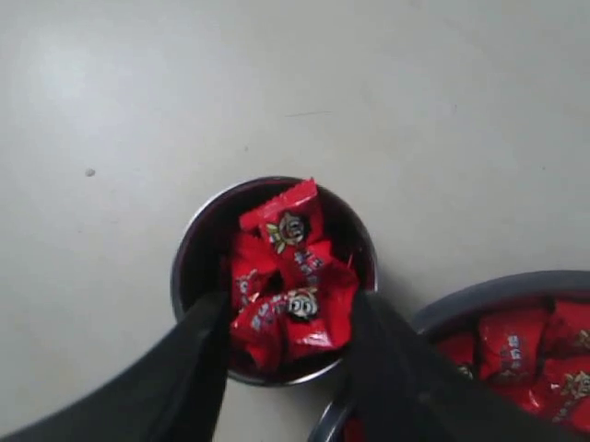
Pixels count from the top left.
Query: the surface at <316, 238> further from lens than the surface at <426, 14>
Return a boolean.
Result: False
Query: Where along the depth axis is the surface at <588, 61>, counting from the camera, in centimeters? Answer in a sentence.
Result: Seen from the camera, the surface at <588, 61> lies at a depth of 23.6 centimetres.
Query: Estimate how far from the lens the surface at <194, 122> is. Answer in centimeters. Tell me briefly.
Result: The surface at <194, 122> is at a depth of 23.8 centimetres.
Query: Is the surface at <24, 83> further away from the camera than the surface at <332, 283>? Return a boolean.
Result: True
Query: Estimate how far from the lens the surface at <473, 257> is. Answer in centimeters. Answer in a sentence.
Result: The range from the camera to the surface at <473, 257> is 21.9 centimetres.
Query: Please estimate how far the surface at <24, 83> lies from the surface at <426, 14>. Answer in centimeters. Answer in a sentence.
Result: In the real scene, the surface at <24, 83> and the surface at <426, 14> are separated by 21.8 centimetres, point to point.
